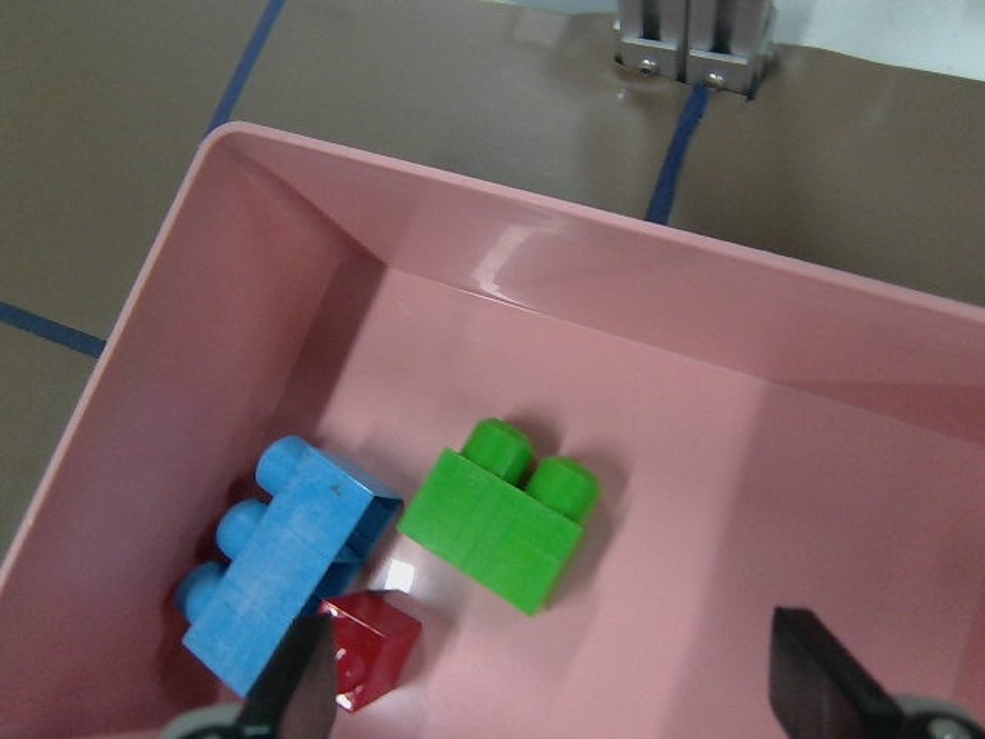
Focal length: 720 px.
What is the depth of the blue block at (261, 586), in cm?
28.2
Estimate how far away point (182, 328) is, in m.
0.277
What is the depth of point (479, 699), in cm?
29.3
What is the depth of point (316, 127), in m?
0.382
